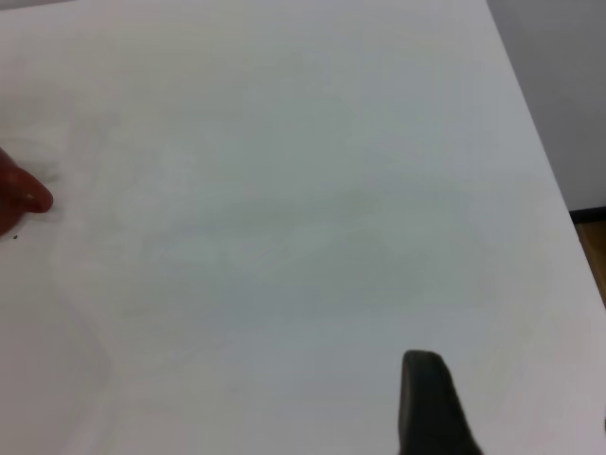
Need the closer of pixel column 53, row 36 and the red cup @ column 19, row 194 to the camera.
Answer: the red cup @ column 19, row 194
